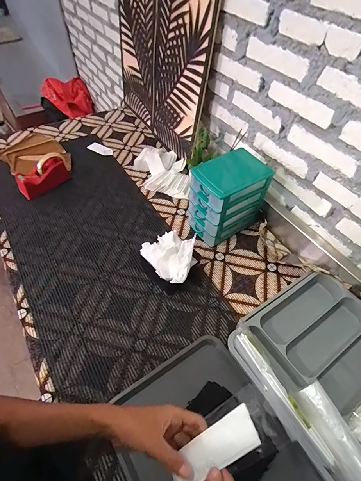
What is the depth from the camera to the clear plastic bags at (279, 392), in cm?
49.8
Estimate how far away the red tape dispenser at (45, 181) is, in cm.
89.1
